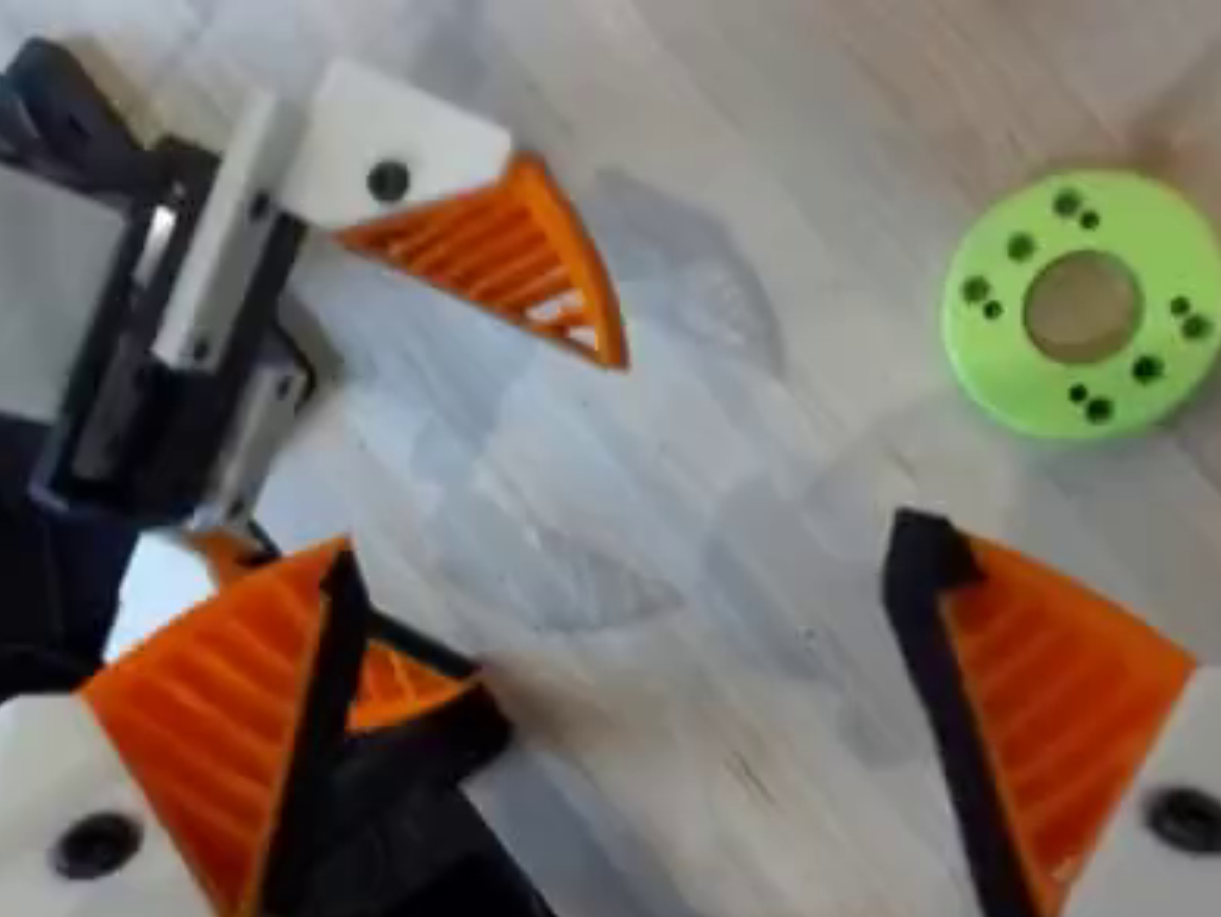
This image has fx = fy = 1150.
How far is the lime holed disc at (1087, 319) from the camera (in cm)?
37.2
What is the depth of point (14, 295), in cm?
26.4
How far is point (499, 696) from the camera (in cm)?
48.4
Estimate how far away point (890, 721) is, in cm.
43.5
